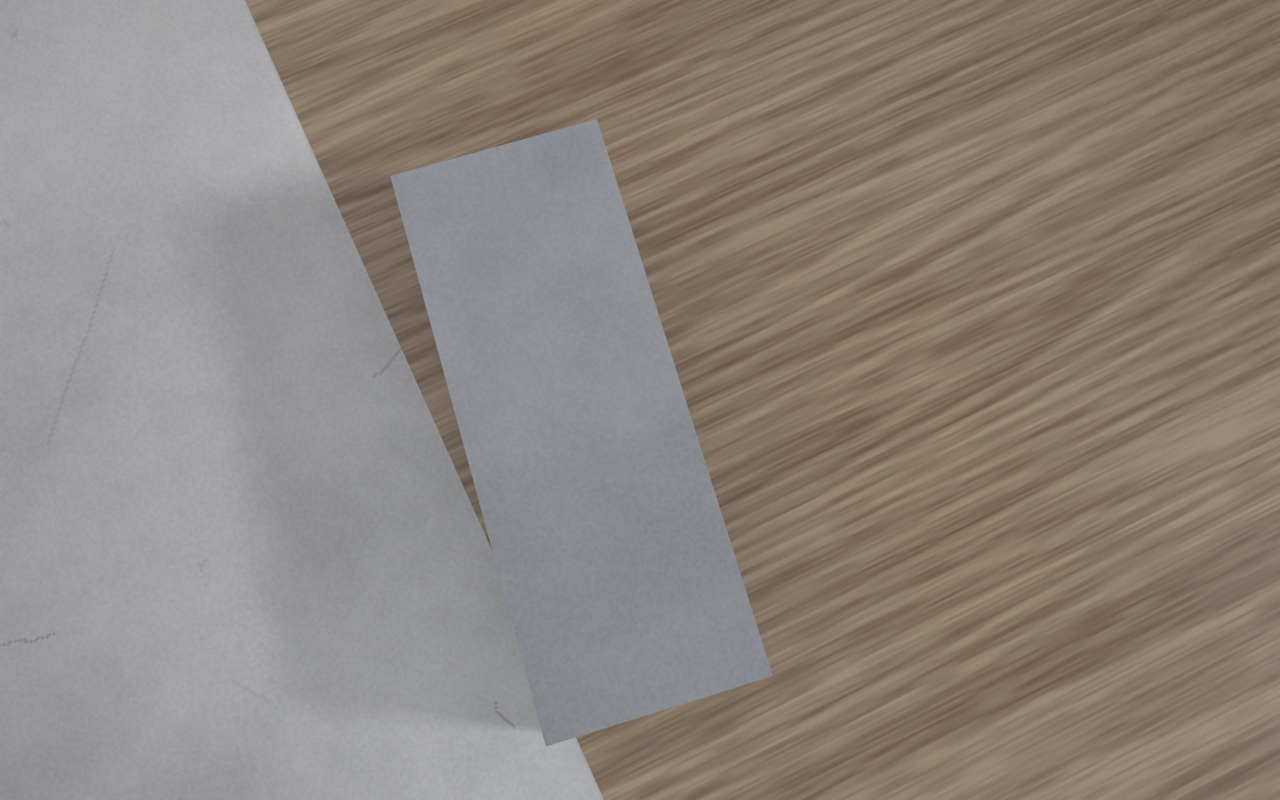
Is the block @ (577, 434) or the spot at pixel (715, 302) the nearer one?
The block @ (577, 434)
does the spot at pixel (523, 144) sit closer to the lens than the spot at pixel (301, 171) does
Yes
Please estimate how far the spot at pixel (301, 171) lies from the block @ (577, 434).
9.6cm
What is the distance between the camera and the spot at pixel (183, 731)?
22.5cm
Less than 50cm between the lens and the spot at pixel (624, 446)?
Yes
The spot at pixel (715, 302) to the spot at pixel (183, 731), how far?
13.4cm
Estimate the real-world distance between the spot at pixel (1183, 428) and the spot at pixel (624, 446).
12.0cm
